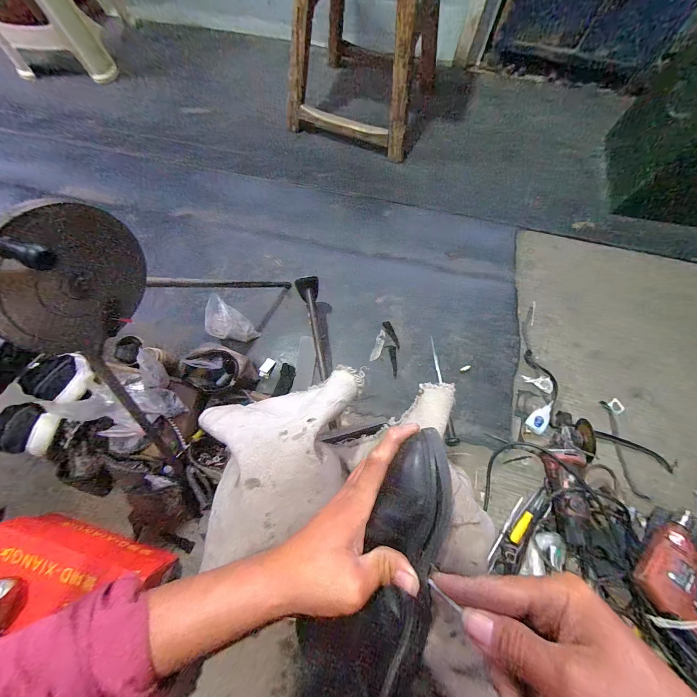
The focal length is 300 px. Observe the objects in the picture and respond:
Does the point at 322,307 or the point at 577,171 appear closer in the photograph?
the point at 322,307

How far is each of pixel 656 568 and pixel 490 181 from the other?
1.066 meters

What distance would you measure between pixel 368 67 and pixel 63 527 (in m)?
1.441

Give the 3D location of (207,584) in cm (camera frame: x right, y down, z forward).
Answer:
(-10.8, 18.1, 23.1)

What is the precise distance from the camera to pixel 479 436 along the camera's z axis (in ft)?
2.337

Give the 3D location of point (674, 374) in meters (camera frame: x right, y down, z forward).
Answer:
(0.912, 0.074, 0.843)

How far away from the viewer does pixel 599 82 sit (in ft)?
2.858

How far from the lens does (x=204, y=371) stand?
633mm

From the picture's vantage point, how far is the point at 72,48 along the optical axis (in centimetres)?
80.9

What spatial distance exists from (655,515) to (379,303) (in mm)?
775

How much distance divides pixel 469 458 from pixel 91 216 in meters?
0.791

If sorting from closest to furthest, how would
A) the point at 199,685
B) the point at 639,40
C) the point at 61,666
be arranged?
the point at 61,666 < the point at 199,685 < the point at 639,40

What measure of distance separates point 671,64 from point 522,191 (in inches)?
15.76

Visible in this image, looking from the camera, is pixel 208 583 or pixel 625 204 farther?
pixel 625 204

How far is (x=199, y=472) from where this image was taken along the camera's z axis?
0.610 m

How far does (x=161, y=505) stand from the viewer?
594mm

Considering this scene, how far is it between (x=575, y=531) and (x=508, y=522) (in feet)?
0.391

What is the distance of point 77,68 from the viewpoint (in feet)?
2.634

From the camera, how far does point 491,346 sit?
766 millimetres

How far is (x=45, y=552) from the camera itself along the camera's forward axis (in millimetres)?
553

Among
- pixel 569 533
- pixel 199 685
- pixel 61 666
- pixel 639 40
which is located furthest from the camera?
pixel 639 40

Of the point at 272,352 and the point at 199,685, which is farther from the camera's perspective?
the point at 272,352

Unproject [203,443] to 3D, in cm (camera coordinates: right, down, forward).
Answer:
(-30.4, 20.0, 63.2)
